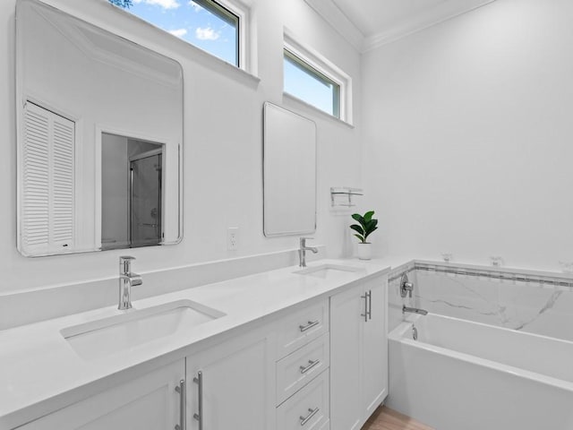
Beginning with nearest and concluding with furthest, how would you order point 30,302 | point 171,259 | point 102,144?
1. point 30,302
2. point 102,144
3. point 171,259

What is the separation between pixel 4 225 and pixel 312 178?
67.4 inches

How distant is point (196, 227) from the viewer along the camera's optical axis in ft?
4.83

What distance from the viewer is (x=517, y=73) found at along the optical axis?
7.23 feet

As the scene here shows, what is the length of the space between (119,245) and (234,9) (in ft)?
4.70

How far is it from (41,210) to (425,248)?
2545mm

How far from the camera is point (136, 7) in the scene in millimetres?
1321

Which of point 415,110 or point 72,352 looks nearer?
point 72,352

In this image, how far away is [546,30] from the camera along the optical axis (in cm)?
211

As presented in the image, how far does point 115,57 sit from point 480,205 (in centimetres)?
248

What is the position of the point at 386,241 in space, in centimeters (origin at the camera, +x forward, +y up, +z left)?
(280, -24, -91)

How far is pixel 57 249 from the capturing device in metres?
1.05

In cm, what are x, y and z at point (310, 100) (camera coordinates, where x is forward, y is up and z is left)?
(243, 90, -19)

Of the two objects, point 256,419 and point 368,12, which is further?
point 368,12

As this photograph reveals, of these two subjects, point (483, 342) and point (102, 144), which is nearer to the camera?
point (102, 144)

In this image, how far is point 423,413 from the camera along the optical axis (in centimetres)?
185

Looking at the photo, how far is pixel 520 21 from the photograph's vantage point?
7.20 ft

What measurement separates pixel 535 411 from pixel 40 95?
2503mm

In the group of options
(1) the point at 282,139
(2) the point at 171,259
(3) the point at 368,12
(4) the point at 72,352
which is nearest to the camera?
(4) the point at 72,352

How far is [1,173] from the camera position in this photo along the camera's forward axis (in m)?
0.94

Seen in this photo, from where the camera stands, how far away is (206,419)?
2.81 feet

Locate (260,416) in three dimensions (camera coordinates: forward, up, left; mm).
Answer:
(1025, -667, 85)

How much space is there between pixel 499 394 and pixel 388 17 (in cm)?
278
